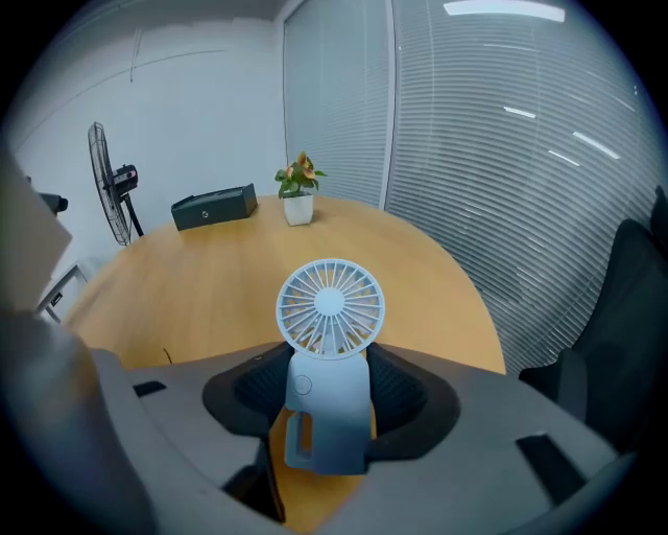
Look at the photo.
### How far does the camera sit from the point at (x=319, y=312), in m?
0.094 m

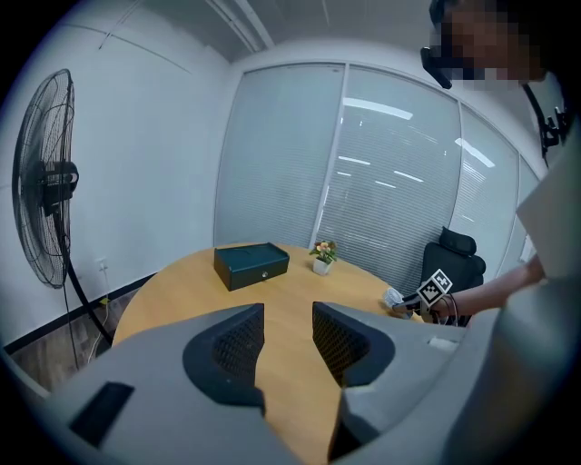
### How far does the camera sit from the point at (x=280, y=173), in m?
1.093 m

